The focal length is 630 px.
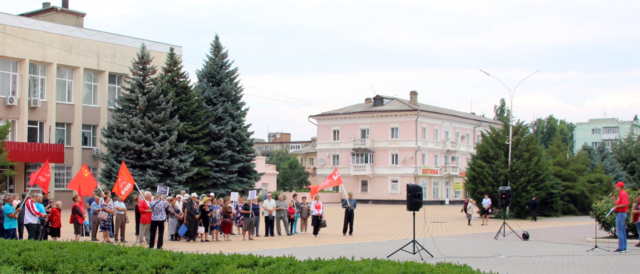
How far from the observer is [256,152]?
43.7m

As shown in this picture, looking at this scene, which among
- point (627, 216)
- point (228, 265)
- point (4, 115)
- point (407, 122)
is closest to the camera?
point (228, 265)

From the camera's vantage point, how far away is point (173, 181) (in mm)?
37727

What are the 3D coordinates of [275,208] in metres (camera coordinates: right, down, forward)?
(-1.71, 2.74, 24.19)

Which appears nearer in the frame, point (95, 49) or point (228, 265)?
point (228, 265)

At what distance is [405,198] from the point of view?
6888cm

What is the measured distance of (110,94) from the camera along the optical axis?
1764 inches

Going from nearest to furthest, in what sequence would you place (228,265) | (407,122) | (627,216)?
(228,265) < (627,216) < (407,122)

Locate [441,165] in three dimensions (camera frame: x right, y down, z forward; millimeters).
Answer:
(14207, 3360, 73425)

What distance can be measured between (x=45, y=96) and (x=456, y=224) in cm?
2742

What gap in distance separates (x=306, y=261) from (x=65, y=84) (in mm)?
39704

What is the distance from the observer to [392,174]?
232 ft

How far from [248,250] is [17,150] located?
86.6 feet

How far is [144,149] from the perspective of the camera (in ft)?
122

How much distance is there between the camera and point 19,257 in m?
8.28

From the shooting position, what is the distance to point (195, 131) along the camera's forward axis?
3956 centimetres

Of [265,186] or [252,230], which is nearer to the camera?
[252,230]

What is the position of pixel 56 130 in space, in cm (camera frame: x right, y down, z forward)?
(-1753, -45, 4228)

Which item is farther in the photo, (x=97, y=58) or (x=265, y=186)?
(x=265, y=186)

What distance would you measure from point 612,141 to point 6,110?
55.9 m

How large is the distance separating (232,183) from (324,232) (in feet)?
49.7

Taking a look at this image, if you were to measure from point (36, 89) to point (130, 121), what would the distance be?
7.78 meters

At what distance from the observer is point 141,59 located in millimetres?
38807
